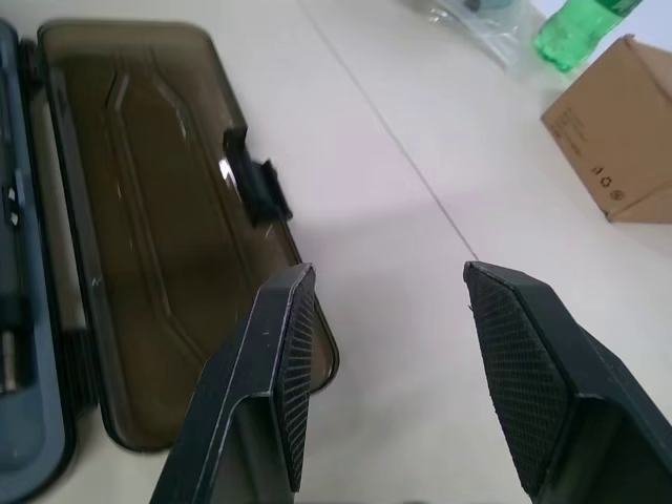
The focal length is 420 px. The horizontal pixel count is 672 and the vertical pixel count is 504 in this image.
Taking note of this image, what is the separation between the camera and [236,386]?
6.0 cm

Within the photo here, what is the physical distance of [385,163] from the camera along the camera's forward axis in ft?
0.825

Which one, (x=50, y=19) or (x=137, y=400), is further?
(x=50, y=19)

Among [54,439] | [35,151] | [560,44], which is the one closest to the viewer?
[54,439]

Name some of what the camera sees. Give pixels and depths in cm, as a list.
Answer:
- latch (252,183): 18.1 cm

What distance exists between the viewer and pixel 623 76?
0.995 feet

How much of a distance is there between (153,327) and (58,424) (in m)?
0.039

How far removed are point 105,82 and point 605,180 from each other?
342 mm

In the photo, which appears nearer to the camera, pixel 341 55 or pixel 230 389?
pixel 230 389

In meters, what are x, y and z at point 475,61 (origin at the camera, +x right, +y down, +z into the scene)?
(0.132, -0.175, 0.380)

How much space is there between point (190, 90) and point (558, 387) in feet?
0.679

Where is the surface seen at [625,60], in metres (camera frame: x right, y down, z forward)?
(0.215, -0.140, 0.302)

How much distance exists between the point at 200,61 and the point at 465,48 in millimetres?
273

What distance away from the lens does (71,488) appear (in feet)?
0.386

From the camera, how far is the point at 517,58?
0.421 meters

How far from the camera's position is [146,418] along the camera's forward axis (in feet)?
0.430

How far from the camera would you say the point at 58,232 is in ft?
0.505

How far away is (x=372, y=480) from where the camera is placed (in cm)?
13.5
